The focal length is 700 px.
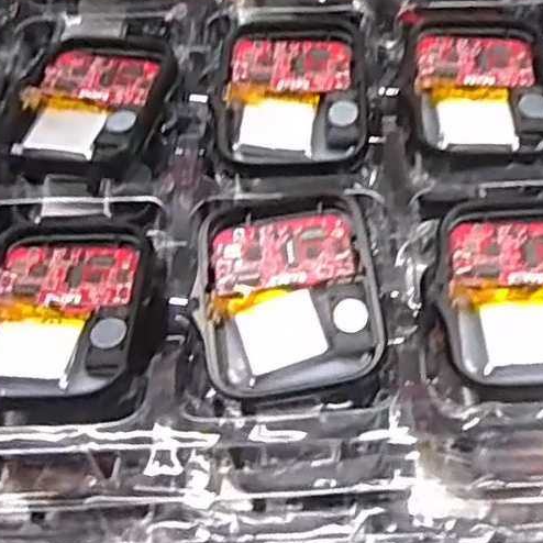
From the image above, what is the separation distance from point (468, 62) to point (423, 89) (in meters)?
0.015

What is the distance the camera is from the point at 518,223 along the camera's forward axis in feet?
0.502

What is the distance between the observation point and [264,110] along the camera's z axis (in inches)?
6.92

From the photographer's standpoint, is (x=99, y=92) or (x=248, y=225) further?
(x=99, y=92)

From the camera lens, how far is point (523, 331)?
0.471ft

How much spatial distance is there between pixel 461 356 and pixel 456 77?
0.074 metres

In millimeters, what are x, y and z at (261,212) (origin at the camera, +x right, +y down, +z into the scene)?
(-2, -14, 158)

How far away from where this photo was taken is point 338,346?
0.146 m

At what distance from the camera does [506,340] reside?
0.143 metres

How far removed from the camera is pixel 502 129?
0.547ft

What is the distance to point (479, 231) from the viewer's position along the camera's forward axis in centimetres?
15.3

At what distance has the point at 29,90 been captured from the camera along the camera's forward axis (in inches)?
7.22

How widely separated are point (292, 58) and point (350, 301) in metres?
0.070

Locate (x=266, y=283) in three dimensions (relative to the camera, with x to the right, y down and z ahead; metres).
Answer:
(0.000, 0.002, 0.152)

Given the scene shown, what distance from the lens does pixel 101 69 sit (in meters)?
0.185

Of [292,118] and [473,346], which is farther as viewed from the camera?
[292,118]

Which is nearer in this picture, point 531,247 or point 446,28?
point 531,247

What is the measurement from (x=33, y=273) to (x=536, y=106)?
12.5 cm

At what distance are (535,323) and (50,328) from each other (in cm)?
10.4

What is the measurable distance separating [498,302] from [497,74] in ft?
0.208

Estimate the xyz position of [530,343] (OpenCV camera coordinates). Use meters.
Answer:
(0.054, 0.015, 0.142)
